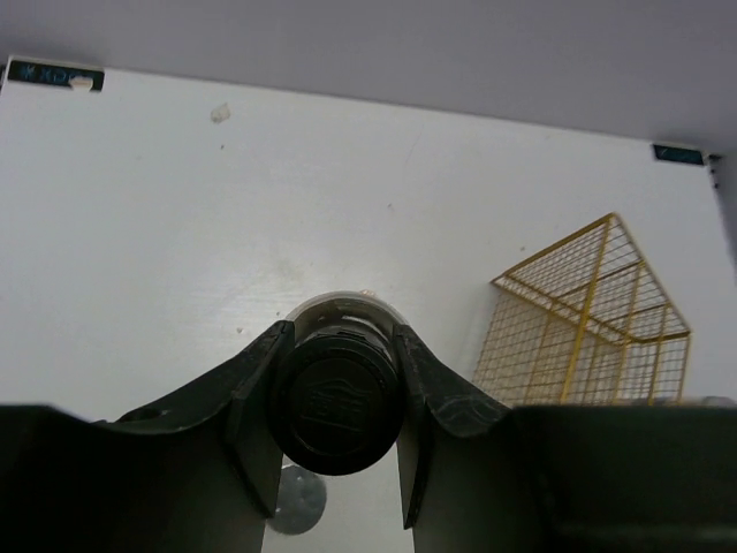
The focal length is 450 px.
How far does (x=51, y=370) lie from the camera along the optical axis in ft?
1.63

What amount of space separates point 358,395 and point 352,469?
18mm

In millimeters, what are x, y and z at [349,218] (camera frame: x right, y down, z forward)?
(-14, -85, 619)

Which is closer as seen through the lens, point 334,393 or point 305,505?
point 334,393

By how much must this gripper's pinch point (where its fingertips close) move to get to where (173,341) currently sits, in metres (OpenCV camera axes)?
(-0.214, 0.055, 0.381)

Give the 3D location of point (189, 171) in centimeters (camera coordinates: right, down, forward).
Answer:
(-22.3, -14.4, 59.0)

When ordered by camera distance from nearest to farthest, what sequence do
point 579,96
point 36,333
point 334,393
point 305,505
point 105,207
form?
point 334,393 → point 305,505 → point 36,333 → point 105,207 → point 579,96

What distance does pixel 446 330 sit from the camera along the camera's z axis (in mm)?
604

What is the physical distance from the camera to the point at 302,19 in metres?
0.54

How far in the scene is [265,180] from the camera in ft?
2.00

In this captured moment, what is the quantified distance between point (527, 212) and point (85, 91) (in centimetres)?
64.0

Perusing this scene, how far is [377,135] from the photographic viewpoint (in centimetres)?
66.3

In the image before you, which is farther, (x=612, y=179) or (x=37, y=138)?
(x=612, y=179)

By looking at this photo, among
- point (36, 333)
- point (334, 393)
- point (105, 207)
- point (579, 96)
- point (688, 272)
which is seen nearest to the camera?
point (334, 393)

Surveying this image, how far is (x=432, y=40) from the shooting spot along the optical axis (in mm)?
570

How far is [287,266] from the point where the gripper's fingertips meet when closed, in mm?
443

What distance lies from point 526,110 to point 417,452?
72.5 centimetres

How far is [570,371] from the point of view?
370 millimetres

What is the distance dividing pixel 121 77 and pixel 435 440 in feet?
2.30

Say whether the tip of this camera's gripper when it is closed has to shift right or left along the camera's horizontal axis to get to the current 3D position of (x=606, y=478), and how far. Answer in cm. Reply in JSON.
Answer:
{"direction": "right", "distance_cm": 2.2}

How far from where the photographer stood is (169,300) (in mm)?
542

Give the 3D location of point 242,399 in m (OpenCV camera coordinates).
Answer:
(-0.022, 0.022, 0.083)

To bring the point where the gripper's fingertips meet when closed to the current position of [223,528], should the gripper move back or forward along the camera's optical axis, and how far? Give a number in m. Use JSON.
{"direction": "back", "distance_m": 0.074}

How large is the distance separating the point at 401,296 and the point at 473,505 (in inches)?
21.65

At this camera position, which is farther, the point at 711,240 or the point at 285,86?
the point at 711,240

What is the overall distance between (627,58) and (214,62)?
1.811 ft

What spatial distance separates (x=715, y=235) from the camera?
0.75 metres
